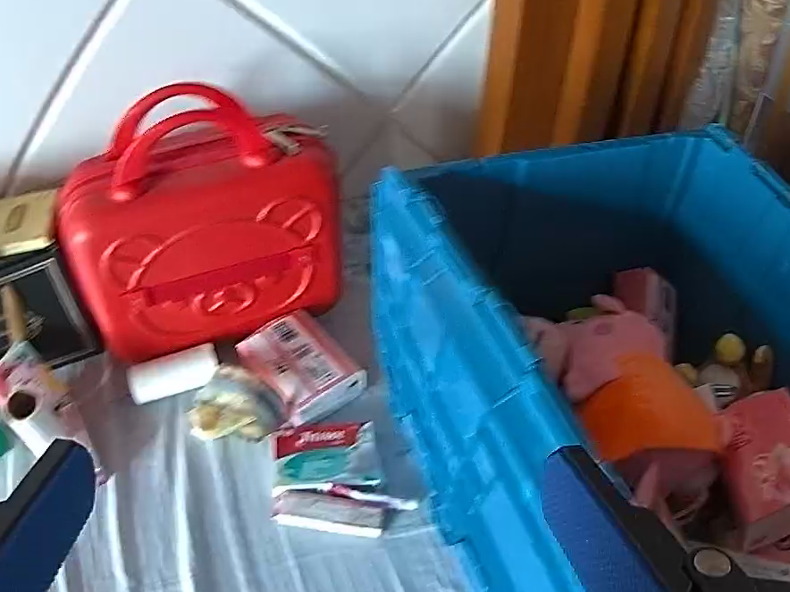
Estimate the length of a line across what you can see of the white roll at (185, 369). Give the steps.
Actual size ≈ 10.7 cm
Endpoints: (128, 388), (217, 360)
Size in the image = √((217 − 128)² + (388 − 360)²) = 93 px
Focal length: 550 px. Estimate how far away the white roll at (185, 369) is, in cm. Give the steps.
Distance = focal length × actual size ÷ size in the image = 550 × 10.7 ÷ 93 = 63.3 cm
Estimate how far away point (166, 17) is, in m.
0.559
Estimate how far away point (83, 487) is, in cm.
10.1
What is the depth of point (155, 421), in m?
0.599
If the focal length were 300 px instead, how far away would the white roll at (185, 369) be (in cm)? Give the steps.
Distance = focal length × actual size ÷ size in the image = 300 × 10.7 ÷ 93 = 34.5 cm
